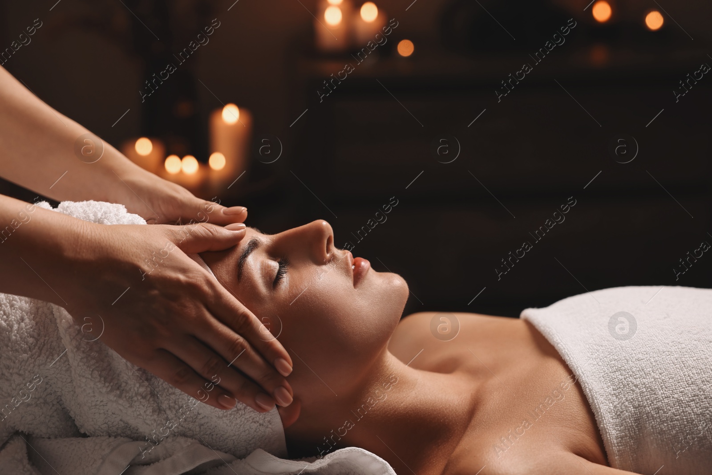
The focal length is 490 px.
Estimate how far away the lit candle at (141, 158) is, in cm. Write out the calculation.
Opposite edges: (121, 146), (163, 169)
Physical span: about 20.3 cm
Span in pixels = sqrt((163 - 121)^2 + (169 - 146)^2) = 48 px
Depth = focal length * physical span / span in pixels = 490 * 20.3 / 48 = 207.2 cm
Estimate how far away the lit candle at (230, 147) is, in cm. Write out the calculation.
Opposite edges: (227, 104), (227, 186)
Physical span: about 34.2 cm
Span in pixels = 186 - 104 = 82 px
Depth = focal length * physical span / span in pixels = 490 * 34.2 / 82 = 204.4 cm
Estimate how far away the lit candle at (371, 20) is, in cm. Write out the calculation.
Opposite edges: (382, 12), (355, 42)
Physical span: about 17.9 cm
Span in pixels = sqrt((382 - 355)^2 + (42 - 12)^2) = 40 px
Depth = focal length * physical span / span in pixels = 490 * 17.9 / 40 = 219.3 cm
